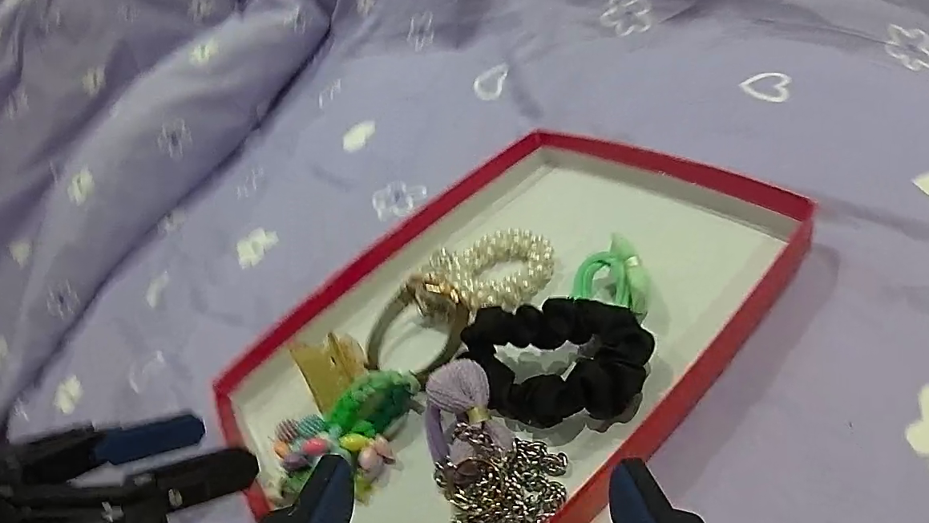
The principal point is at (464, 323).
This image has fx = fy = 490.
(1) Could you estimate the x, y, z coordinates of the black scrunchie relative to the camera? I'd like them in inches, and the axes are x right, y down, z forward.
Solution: (1.9, 0.7, 7.2)
